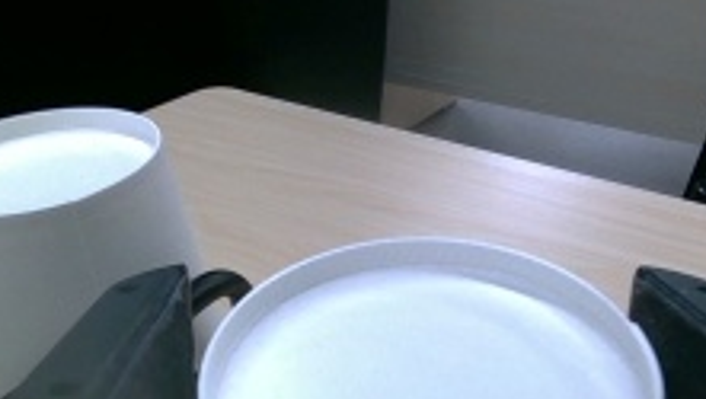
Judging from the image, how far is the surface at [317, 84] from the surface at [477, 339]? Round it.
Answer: Roughly 53 inches in a straight line.
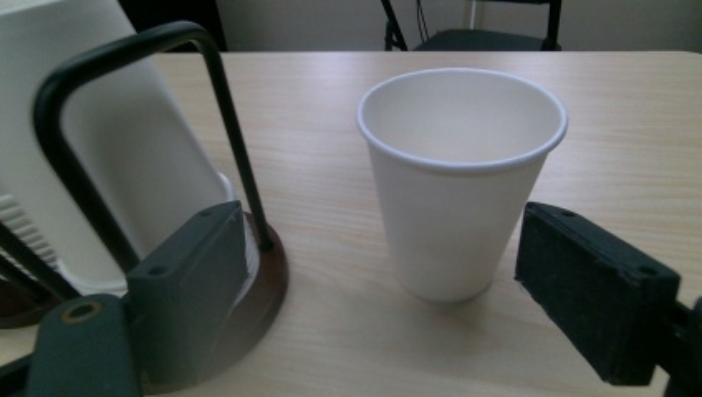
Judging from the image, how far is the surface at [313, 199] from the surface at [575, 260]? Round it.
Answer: Roughly 7 inches in a straight line.
